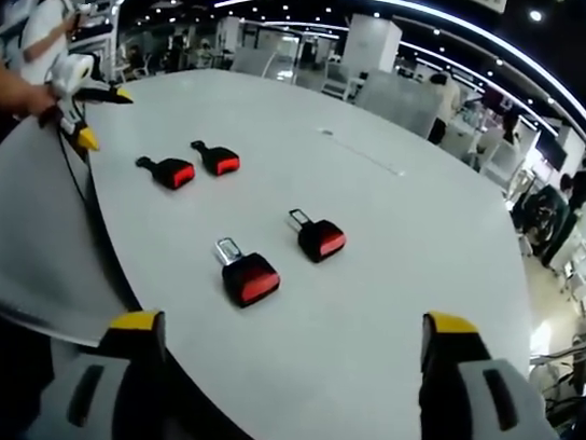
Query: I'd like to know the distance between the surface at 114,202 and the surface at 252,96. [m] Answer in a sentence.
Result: The Euclidean distance from the surface at 114,202 to the surface at 252,96 measures 0.774 m.
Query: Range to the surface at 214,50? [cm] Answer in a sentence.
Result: Relative to the camera, the surface at 214,50 sits at a depth of 427.3 cm.
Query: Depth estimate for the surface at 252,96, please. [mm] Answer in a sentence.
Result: The surface at 252,96 is at a depth of 863 mm.
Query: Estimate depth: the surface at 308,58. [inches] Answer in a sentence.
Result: The z-distance from the camera to the surface at 308,58 is 185.2 in.
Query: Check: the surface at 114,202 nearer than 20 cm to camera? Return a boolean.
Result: false
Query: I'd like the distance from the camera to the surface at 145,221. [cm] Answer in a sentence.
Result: The distance between the lens and the surface at 145,221 is 27.2 cm.
